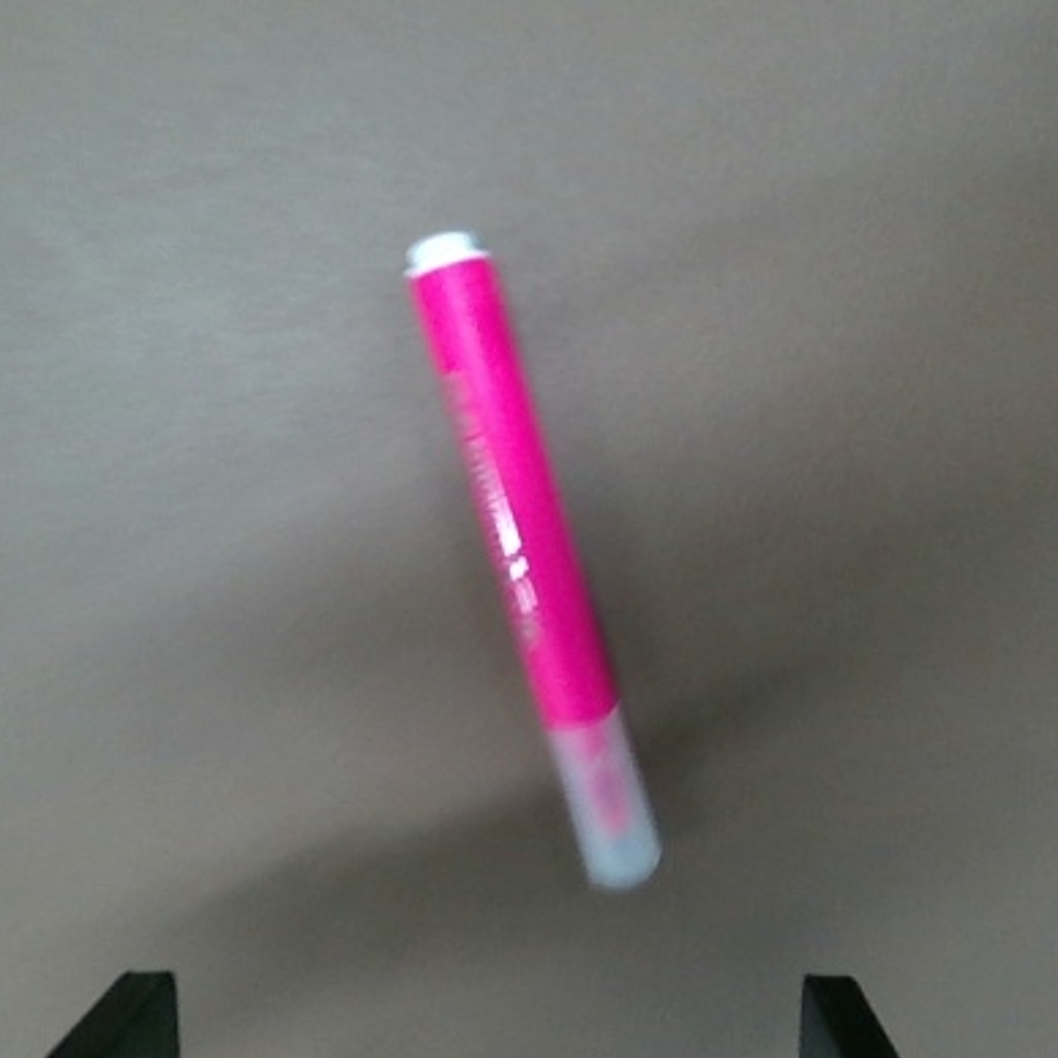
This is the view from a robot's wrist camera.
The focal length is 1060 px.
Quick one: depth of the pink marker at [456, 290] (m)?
About 0.190 meters from the camera.
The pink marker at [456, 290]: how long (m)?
close to 0.134 meters
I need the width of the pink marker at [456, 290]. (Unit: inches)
I'd estimate 0.6 inches.
